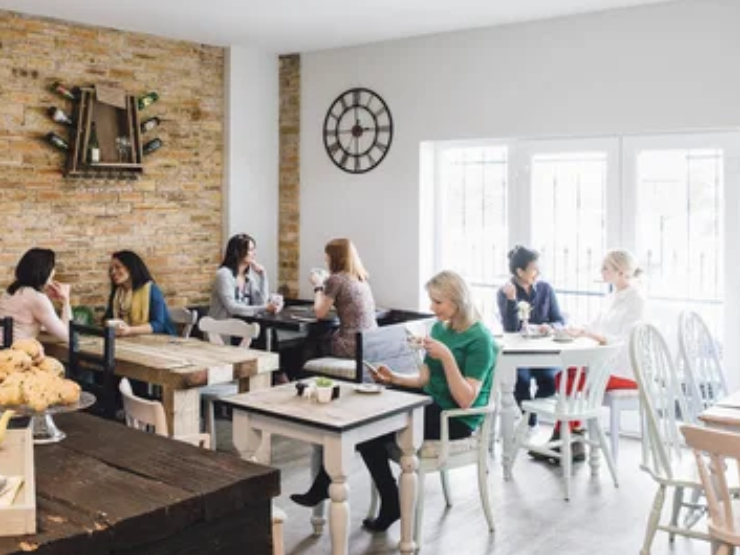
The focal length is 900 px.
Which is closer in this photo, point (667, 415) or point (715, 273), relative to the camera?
point (667, 415)

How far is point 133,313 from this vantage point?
18.0 feet

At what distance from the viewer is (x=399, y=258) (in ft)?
24.1

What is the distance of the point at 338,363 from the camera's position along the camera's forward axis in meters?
6.04

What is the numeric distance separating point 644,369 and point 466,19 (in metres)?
3.32

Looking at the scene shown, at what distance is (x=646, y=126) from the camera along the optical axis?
6188 millimetres

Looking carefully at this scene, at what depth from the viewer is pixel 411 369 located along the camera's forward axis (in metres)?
5.47

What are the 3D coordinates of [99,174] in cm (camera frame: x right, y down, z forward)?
(-203, -77, 655)

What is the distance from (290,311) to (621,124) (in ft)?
8.87

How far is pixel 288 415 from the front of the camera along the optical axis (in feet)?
11.8

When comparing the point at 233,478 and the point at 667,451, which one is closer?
the point at 233,478

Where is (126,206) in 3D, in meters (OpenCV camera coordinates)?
(-1.89, -0.56, 6.82)

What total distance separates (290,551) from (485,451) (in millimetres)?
1030

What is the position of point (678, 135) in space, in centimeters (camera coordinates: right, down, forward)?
(204, -95, 621)

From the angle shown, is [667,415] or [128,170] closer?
[667,415]

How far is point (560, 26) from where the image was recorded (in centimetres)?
646

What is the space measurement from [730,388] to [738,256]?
34.1 inches

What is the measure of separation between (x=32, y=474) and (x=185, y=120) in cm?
580

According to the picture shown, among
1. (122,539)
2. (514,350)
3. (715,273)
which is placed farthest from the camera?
(715,273)

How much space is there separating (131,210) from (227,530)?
5343 millimetres

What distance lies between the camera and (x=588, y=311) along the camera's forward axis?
263 inches

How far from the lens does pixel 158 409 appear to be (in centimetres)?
319

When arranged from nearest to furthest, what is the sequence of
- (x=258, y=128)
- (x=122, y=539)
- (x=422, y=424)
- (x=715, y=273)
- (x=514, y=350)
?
1. (x=122, y=539)
2. (x=422, y=424)
3. (x=514, y=350)
4. (x=715, y=273)
5. (x=258, y=128)
